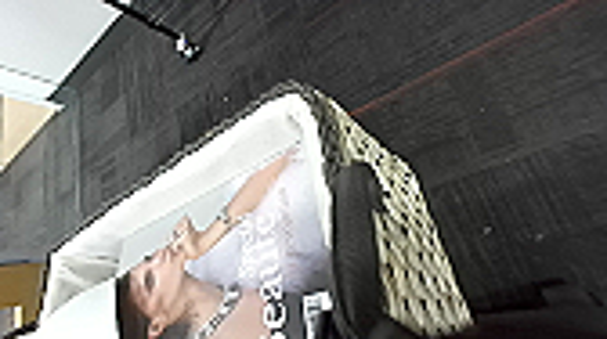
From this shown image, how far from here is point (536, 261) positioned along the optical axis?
1.884 feet

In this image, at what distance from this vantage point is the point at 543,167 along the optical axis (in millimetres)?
586

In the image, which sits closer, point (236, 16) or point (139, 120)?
point (236, 16)

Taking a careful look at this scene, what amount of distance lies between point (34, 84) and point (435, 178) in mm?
2066

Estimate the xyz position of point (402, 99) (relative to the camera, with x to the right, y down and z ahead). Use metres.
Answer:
(0.259, -0.176, 0.755)

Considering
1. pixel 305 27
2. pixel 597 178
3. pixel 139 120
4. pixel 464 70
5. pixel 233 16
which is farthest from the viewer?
pixel 139 120

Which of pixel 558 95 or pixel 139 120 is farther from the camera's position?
pixel 139 120

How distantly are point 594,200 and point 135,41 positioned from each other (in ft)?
5.811

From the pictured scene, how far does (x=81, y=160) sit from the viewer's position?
1.694 meters

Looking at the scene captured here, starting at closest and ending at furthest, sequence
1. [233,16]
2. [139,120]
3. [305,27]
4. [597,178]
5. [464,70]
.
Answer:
[597,178] < [464,70] < [305,27] < [233,16] < [139,120]

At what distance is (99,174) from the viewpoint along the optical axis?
1559 millimetres

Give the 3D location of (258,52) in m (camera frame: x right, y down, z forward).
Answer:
(-0.121, -0.400, 1.046)

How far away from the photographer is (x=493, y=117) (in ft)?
2.109

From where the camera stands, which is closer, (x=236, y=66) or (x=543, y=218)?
(x=543, y=218)

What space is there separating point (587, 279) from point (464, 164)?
277 millimetres

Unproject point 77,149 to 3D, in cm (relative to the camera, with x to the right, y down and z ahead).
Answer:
(-120.7, -12.6, 174.3)

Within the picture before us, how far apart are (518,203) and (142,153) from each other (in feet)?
4.377

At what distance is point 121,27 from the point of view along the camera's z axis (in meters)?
1.517

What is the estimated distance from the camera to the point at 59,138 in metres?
1.907

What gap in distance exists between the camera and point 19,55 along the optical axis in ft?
5.036

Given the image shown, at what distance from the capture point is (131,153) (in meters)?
1.414

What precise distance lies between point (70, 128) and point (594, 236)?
2269mm

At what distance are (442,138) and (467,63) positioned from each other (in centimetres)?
17.3
